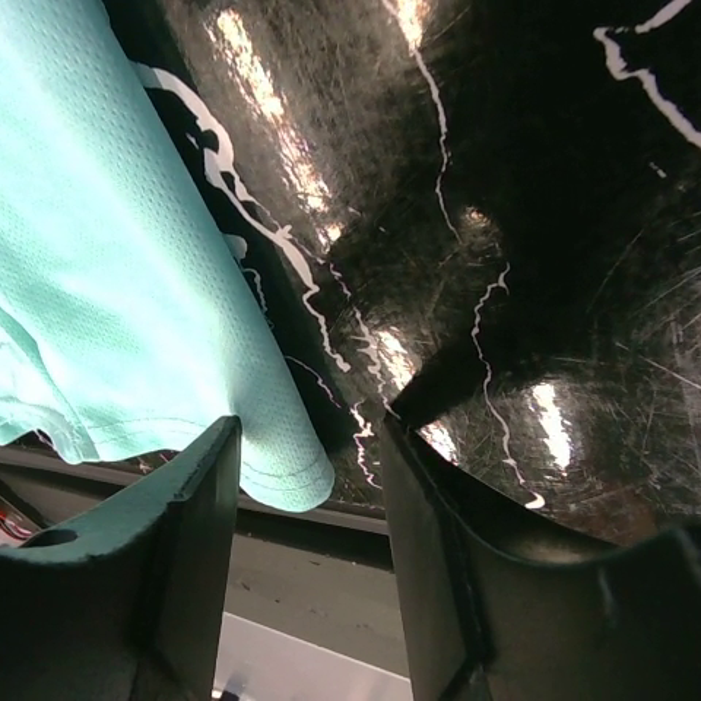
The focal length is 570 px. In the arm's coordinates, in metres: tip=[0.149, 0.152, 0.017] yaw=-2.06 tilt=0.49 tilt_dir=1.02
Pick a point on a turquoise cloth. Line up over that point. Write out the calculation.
Turquoise cloth: at (38, 262)
Where the gripper would land: (326, 403)
Gap right in the image: about -0.086 m
Gap up in the image: about 0.023 m
Image right, in the arm's axes = (cos(yaw), sin(yaw)) = (cos(-2.06), sin(-2.06)) = (-0.470, -0.883)
Image up, in the arm's axes = (-sin(yaw), cos(yaw)) = (0.883, -0.470)
Move = gap right * image right + gap up * image up = -0.086 * (-0.470, -0.883) + 0.023 * (0.883, -0.470) = (0.061, 0.065) m
New position = tip + move = (0.149, 0.152) + (0.061, 0.065) = (0.210, 0.217) m
Length of the move = sqrt(0.061^2 + 0.065^2) = 0.089 m
Already lined up (within 0.02 m)? 0.089 >= 0.02, so no
